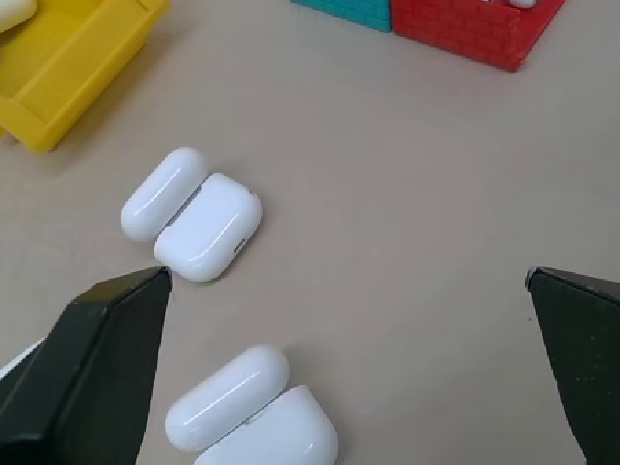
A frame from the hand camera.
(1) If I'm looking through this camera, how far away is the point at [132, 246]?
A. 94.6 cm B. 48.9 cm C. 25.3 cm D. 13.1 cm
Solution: C. 25.3 cm
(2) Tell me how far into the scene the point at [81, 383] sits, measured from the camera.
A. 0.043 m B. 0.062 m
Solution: B. 0.062 m
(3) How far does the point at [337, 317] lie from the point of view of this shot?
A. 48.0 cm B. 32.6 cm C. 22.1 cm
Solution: C. 22.1 cm
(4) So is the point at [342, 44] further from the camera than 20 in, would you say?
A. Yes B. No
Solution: B. No
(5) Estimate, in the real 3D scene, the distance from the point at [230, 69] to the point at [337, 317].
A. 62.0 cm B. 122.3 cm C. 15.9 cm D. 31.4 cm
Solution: C. 15.9 cm
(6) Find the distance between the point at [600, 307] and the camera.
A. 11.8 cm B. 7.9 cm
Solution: B. 7.9 cm
